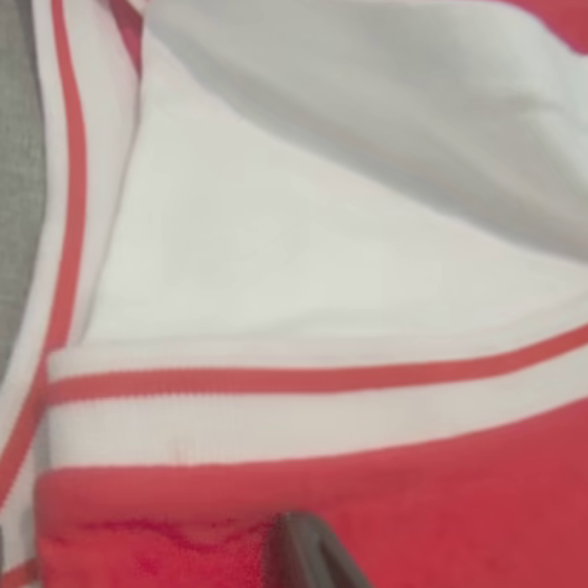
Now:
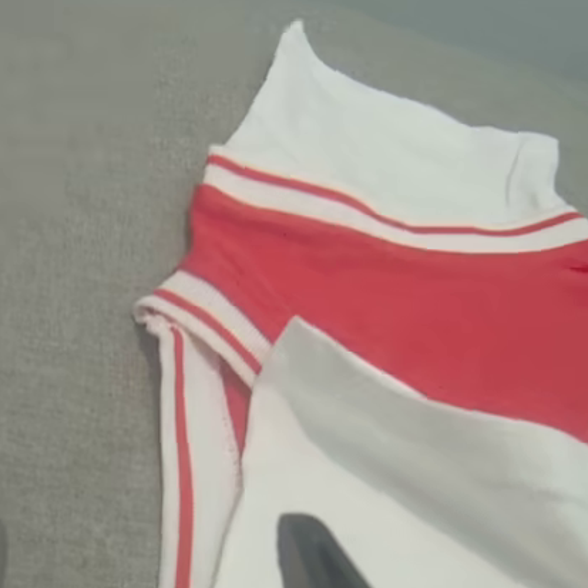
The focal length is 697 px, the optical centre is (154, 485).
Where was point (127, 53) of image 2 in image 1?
out of view
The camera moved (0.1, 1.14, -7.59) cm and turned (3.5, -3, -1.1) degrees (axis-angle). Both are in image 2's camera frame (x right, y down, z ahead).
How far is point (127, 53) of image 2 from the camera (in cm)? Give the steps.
Same point in image 1: out of view, so can't triangulate
Estimated depth ≈ 28.6 cm
